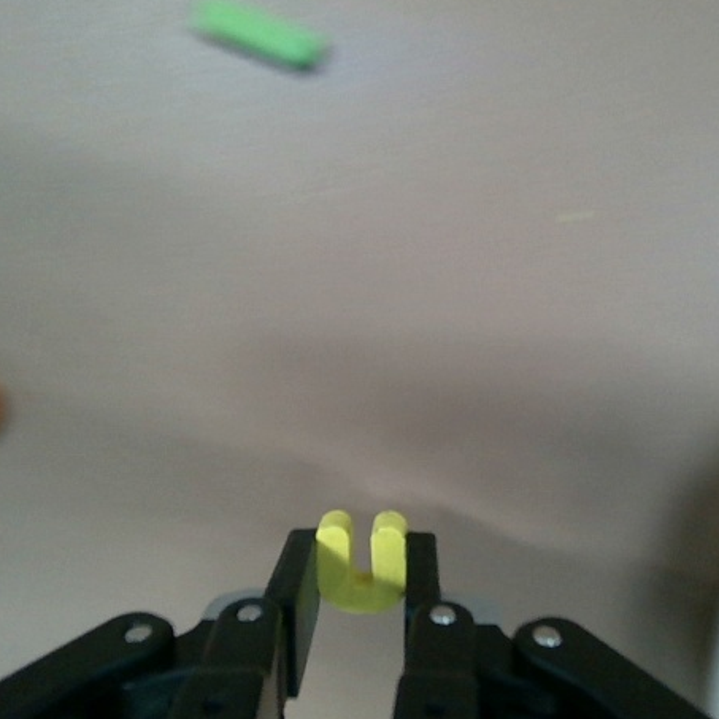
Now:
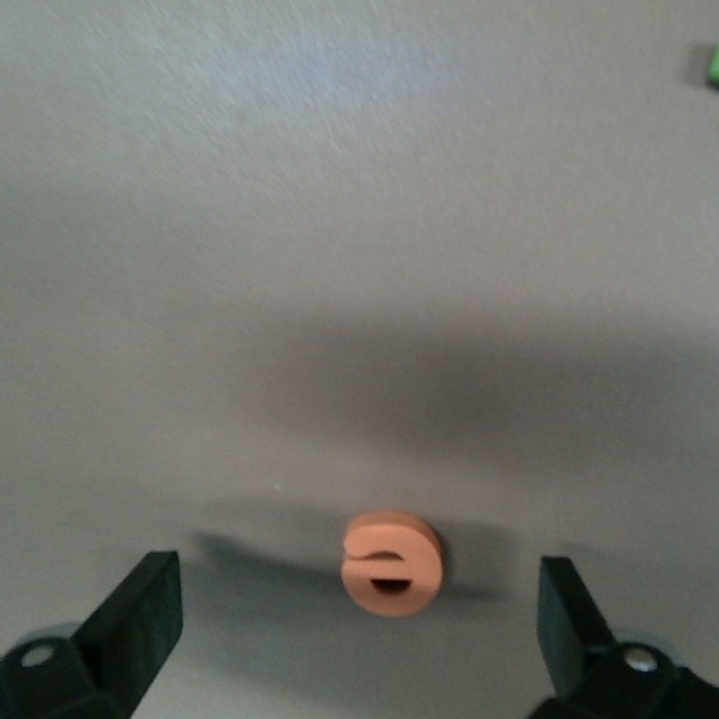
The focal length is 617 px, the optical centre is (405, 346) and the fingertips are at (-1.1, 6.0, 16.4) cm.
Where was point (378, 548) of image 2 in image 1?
out of view
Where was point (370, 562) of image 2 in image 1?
out of view
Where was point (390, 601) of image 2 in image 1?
out of view
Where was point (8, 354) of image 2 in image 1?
out of view
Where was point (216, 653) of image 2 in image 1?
out of view
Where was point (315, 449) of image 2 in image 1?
out of view
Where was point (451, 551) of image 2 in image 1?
[3, 402]
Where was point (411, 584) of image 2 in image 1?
out of view
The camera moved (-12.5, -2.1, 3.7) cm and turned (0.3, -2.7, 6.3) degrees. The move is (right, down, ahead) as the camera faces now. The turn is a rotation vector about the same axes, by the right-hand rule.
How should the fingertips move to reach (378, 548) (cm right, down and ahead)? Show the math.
Same point in image 1: out of view, so can't triangulate
Estimated depth ≈ 15.1 cm
Right of the camera = (x − centre x) × depth ÷ focal length = (378 − 405) × 15.1 ÷ 617 = -0.7 cm
Down from the camera = (y − centre y) × depth ÷ focal length = (548 − 346) × 15.1 ÷ 617 = 4.9 cm
Offset = (right, down, depth) − fingertips = (-0.7, 4.9, 15.1) − (-1.1, 6.0, 16.4) = (0.4, -1.1, -1.3) cm
Would the fingertips close on that exact spot? maybe
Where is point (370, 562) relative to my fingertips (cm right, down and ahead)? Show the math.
Same point in image 1: out of view, so can't triangulate
Estimated depth ≈ 15.2 cm
Right of the camera = (x − centre x) × depth ÷ focal length = (370 − 405) × 15.2 ÷ 617 = -0.9 cm
Down from the camera = (y − centre y) × depth ÷ focal length = (562 − 346) × 15.2 ÷ 617 = 5.3 cm
Offset = (right, down, depth) − fingertips = (-0.9, 5.3, 15.2) − (-1.1, 6.0, 16.4) = (0.2, -0.7, -1.2) cm
Would the fingertips close on that exact spot? yes
